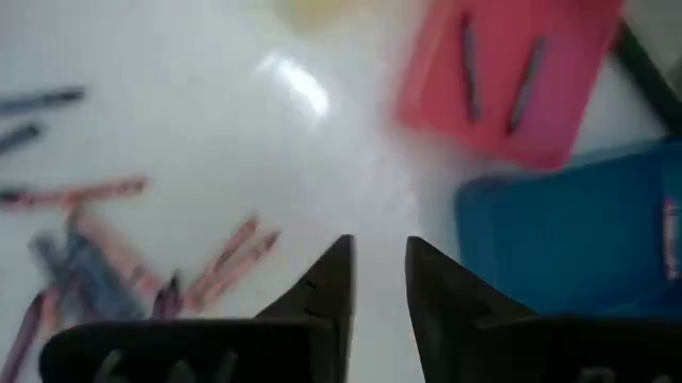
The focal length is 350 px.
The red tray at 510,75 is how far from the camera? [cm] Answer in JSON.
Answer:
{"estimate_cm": 30.3}
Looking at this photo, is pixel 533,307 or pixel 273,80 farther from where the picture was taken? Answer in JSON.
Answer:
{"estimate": "pixel 533,307"}
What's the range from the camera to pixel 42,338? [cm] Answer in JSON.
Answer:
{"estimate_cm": 25.6}
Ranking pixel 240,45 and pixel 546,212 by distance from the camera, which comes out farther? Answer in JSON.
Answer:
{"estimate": "pixel 546,212"}
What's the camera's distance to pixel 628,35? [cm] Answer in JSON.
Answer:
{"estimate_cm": 30.9}
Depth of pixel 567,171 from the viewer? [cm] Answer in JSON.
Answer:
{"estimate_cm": 32.1}
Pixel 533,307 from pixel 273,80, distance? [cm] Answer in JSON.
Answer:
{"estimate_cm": 31.5}
